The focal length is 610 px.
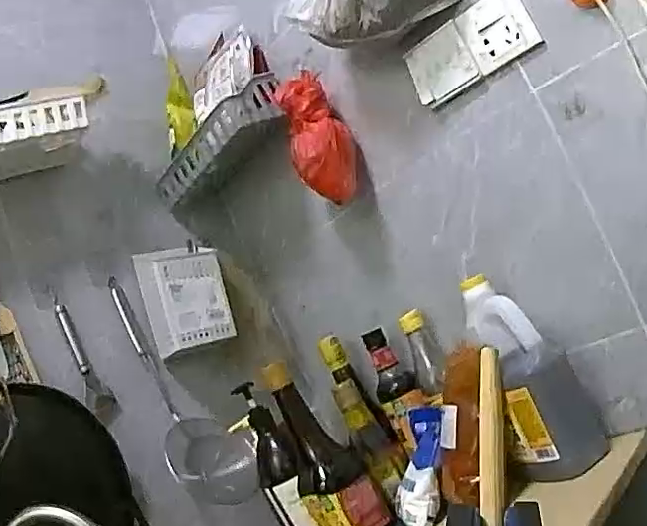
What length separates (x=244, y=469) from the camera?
854mm

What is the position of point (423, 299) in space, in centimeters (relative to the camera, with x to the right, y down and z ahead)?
(13.5, 4.9, 81.8)

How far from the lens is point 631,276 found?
0.61 metres

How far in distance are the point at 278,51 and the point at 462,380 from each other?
569 mm

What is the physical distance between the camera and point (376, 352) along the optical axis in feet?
2.73

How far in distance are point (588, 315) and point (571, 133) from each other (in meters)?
0.21

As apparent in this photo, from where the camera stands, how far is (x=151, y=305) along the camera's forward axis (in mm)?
885

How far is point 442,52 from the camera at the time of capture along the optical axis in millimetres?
707

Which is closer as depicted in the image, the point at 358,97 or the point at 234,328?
the point at 358,97

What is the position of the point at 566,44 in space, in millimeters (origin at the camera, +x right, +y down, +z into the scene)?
(250, -250, 608)

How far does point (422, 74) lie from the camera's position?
0.73 metres

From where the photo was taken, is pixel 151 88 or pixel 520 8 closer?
pixel 520 8

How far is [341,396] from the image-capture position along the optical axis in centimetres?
81.4

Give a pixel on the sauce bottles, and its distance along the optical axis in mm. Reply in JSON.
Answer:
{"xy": [338, 462], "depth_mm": 736}

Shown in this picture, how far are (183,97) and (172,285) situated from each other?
31.1 centimetres

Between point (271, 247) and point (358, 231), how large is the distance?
19.1cm

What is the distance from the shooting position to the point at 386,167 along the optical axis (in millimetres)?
814

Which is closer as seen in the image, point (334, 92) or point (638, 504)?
point (638, 504)
